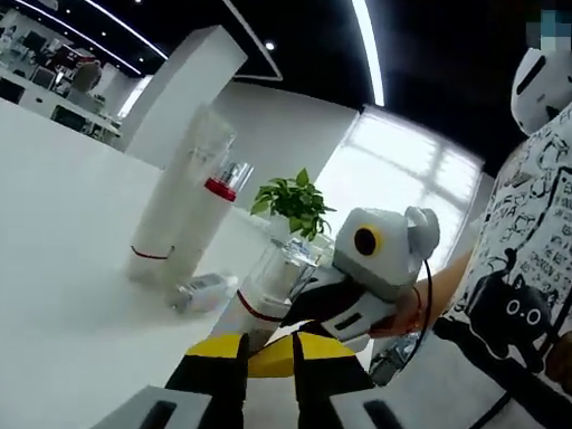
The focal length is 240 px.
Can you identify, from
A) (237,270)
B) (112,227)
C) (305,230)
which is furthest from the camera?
(305,230)

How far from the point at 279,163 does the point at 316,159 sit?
450 mm

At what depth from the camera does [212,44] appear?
2170 mm

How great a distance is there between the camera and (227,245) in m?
0.55

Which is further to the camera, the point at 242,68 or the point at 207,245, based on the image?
the point at 242,68

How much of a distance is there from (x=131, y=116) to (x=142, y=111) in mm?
229

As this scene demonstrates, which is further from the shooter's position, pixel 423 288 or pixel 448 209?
pixel 448 209

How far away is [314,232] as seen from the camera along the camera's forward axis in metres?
1.21

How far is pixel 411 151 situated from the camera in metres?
2.31

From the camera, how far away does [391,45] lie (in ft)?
5.34

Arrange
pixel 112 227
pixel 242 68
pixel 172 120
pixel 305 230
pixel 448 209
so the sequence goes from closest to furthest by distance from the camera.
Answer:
pixel 112 227 → pixel 305 230 → pixel 448 209 → pixel 172 120 → pixel 242 68

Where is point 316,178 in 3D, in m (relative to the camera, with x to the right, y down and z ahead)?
(0.344, -0.403, 2.595)

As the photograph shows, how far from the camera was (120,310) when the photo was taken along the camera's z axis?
5.83 inches

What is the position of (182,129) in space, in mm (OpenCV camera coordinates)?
(-1220, -1043, 2508)

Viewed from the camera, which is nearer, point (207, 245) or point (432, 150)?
point (207, 245)

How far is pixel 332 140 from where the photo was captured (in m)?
2.65

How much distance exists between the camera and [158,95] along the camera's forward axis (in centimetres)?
209.2

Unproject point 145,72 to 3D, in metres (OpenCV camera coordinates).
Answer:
(-3.314, -3.553, 4.225)

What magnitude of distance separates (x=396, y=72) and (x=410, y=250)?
2.56m

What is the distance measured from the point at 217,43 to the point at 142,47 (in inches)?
115.11

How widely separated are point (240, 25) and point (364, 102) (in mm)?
1856

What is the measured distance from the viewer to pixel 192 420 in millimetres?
39

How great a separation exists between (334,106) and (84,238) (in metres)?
3.04
